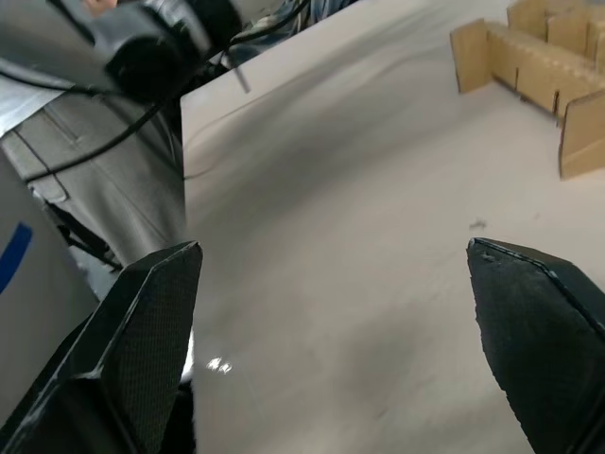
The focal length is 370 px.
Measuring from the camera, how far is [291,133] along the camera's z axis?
38.1 centimetres

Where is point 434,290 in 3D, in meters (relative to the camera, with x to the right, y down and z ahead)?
(0.068, 0.033, 0.188)

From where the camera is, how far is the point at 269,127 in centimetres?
41.5

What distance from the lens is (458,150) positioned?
0.258m

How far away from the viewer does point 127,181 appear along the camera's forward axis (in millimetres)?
867

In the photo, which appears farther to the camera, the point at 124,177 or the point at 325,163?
the point at 124,177

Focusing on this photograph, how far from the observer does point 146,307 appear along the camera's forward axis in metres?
0.068

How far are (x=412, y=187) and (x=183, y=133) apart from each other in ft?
1.220

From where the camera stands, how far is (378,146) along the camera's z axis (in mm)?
301

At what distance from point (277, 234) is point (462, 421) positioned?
0.555 ft

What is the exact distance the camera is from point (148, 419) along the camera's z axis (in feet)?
0.216

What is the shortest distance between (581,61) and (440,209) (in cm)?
11.4

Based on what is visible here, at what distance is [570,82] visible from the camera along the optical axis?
20.8 cm

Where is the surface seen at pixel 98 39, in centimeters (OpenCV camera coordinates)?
(-16.2, -15.0, 29.8)

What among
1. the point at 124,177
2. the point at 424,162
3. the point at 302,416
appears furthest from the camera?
the point at 124,177

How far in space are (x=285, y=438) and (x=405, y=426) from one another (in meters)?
0.054

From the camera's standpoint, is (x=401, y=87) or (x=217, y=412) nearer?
(x=217, y=412)

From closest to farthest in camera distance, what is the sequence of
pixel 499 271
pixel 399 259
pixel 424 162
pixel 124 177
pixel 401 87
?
pixel 499 271, pixel 399 259, pixel 424 162, pixel 401 87, pixel 124 177

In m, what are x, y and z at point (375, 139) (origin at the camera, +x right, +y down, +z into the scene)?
(0.064, -0.071, 0.309)

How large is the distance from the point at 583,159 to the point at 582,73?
0.048 metres

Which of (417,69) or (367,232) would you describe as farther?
(417,69)

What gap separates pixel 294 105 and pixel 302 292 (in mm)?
269

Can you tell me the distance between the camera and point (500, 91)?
0.285 metres
